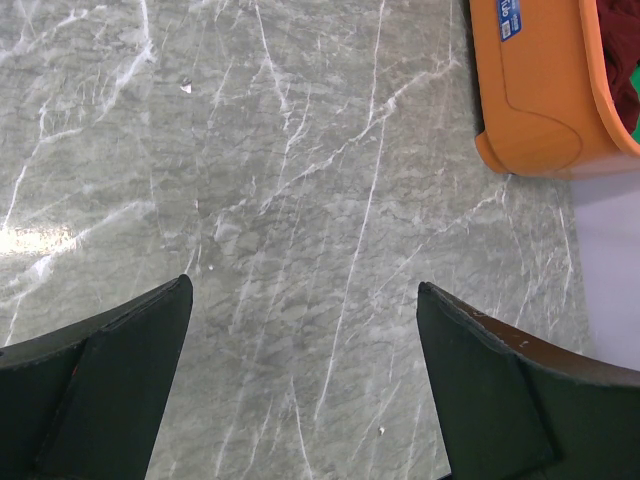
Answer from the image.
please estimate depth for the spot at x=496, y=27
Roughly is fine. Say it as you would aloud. forty-eight centimetres
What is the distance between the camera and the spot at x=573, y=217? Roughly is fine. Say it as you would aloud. sixty-three centimetres
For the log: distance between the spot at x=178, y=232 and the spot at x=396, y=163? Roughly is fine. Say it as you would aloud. twenty-six centimetres
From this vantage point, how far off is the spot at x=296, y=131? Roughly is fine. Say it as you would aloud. thirty-nine centimetres
